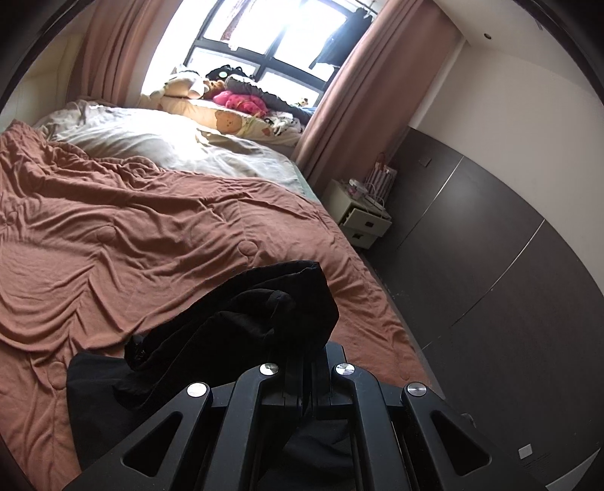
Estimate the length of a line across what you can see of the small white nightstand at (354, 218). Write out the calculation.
Actual size: about 51.5 cm
Opposite edges: (321, 198), (381, 236)
Size in pixels = sqrt((381 - 321)^2 + (236 - 198)^2) = 71 px
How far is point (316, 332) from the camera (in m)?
0.096
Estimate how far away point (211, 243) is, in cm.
53.2
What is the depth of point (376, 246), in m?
1.713
